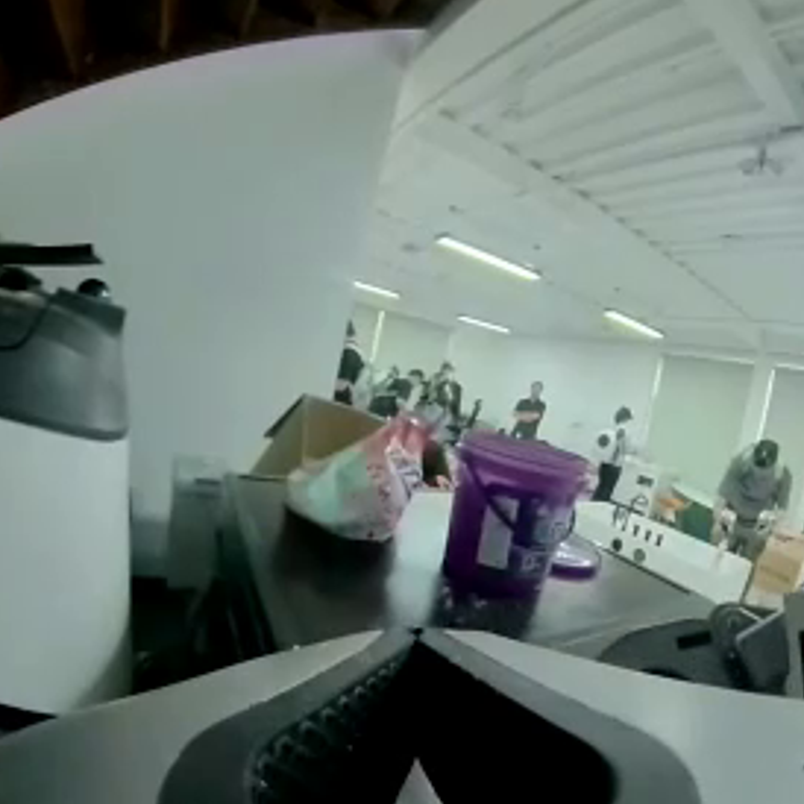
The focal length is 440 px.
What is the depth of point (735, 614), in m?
0.161
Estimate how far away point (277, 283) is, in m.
1.563
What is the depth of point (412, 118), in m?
2.091
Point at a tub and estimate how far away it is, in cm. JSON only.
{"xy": [512, 514], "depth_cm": 48.0}
